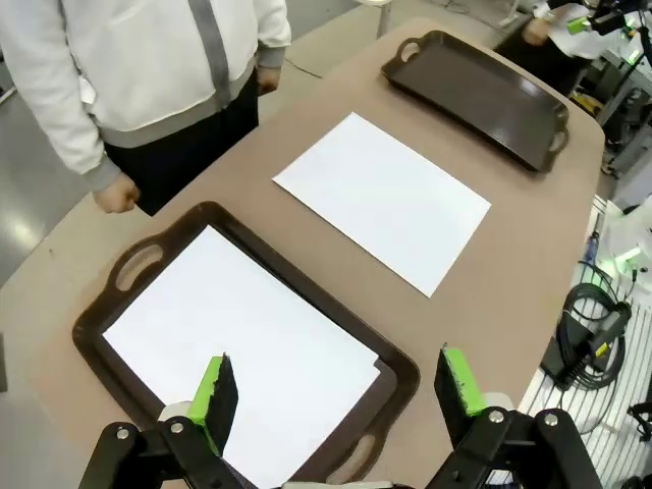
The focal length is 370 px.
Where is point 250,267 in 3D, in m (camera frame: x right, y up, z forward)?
(-0.100, -0.027, 0.490)

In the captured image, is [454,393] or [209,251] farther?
[209,251]

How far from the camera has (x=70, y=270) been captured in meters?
1.371

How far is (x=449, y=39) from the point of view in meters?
0.767

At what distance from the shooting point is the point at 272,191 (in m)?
0.552

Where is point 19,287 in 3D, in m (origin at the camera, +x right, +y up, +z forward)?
(-1.441, -0.193, 1.306)

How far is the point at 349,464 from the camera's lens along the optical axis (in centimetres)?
38.9

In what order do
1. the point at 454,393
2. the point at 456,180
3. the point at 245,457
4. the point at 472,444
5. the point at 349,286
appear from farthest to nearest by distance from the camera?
the point at 456,180 > the point at 349,286 > the point at 245,457 > the point at 454,393 > the point at 472,444

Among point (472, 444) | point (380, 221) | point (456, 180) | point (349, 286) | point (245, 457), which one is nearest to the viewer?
point (472, 444)

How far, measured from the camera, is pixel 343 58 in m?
2.123

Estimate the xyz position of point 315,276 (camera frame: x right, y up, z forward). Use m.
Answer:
(-0.012, -0.040, 0.497)

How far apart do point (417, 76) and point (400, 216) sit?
356mm

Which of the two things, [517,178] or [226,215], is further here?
[517,178]

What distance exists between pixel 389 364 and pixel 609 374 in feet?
1.827

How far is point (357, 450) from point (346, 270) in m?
0.239

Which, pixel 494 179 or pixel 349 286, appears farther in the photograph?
pixel 494 179

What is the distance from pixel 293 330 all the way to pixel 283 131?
1.113ft

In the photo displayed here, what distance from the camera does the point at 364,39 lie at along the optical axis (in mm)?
2247

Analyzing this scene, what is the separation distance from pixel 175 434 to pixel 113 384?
0.412 metres

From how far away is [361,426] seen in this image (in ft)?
1.343

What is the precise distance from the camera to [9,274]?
1332 millimetres

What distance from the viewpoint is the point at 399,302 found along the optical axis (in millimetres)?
489

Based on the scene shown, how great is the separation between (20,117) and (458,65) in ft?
6.346
